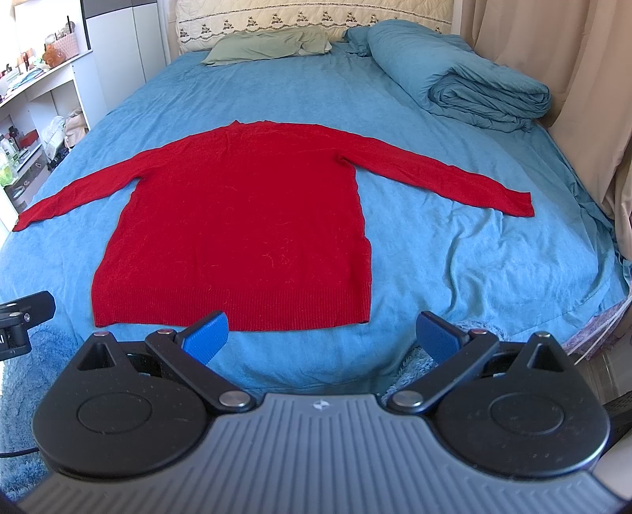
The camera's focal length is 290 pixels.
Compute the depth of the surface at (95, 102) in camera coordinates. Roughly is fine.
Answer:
Close to 916 mm.
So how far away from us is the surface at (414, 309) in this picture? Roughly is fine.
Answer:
370 mm from the camera.
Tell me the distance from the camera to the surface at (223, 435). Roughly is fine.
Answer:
47 mm, roughly.
